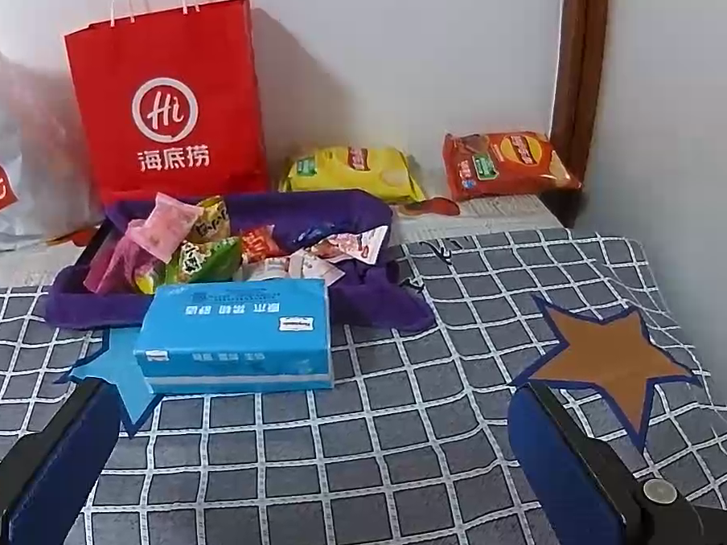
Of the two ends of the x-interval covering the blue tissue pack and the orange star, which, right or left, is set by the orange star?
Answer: Right.
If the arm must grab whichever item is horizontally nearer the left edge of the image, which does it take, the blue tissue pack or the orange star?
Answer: The blue tissue pack.
